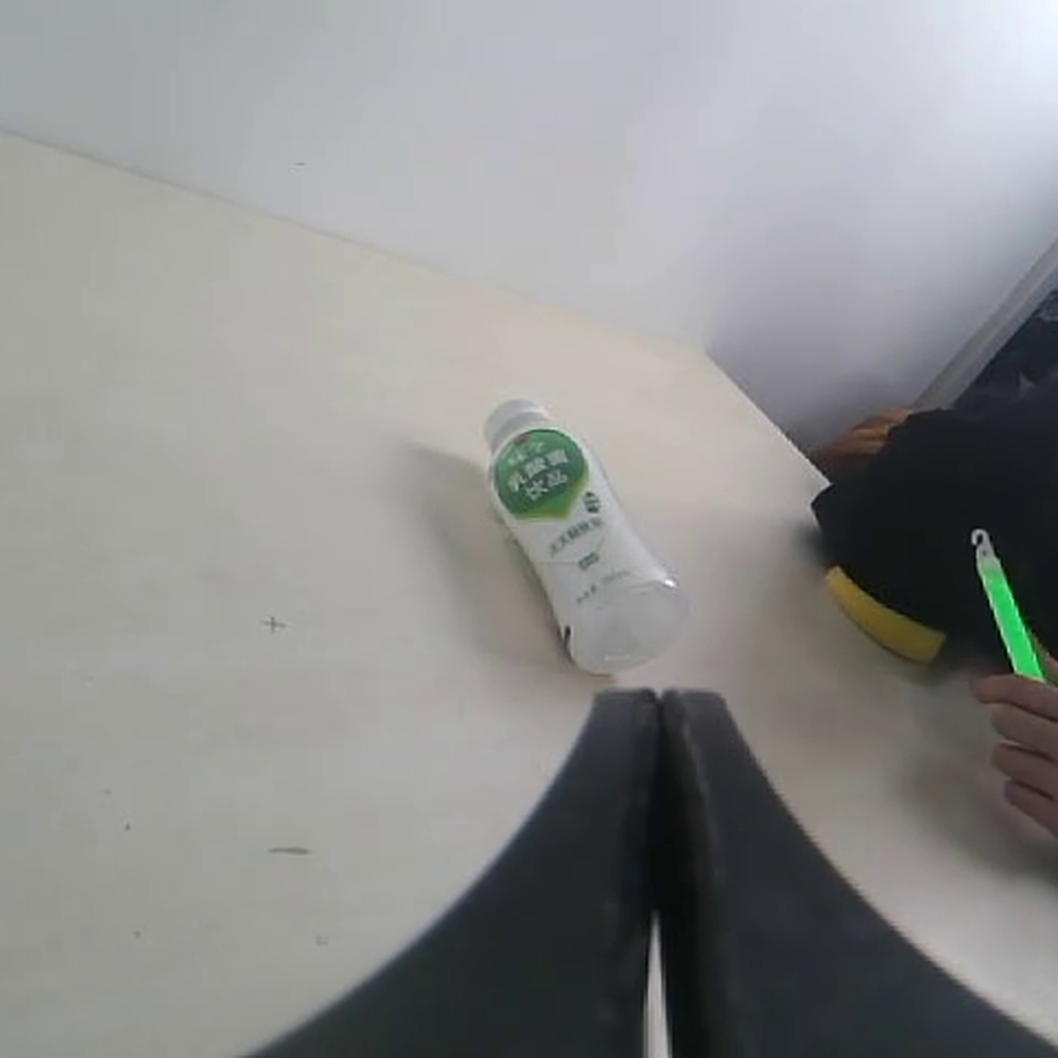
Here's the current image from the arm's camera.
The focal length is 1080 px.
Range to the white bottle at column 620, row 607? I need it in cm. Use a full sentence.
The distance from the camera to the white bottle at column 620, row 607 is 52.5 cm.
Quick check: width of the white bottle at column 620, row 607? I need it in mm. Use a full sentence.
The white bottle at column 620, row 607 has a width of 53 mm.
